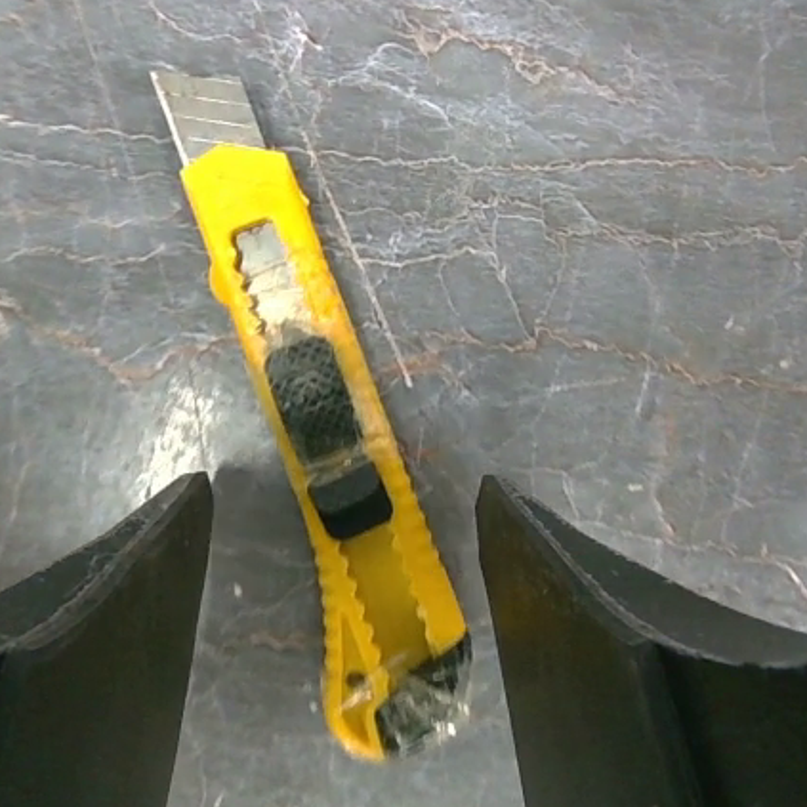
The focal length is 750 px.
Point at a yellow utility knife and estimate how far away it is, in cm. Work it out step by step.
Position in the image: (397, 668)
Endpoints: (234, 79), (417, 749)
Apparent span = sqrt((417 - 234)**2 + (749 - 79)**2) = 695 px
Actual span ~ 14.7 cm
Depth = focal length * actual span / apparent span = 750 * 14.7 / 695 = 15.9 cm
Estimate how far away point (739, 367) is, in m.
0.158
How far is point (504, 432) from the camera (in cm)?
15.9
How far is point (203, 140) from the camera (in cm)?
16.2
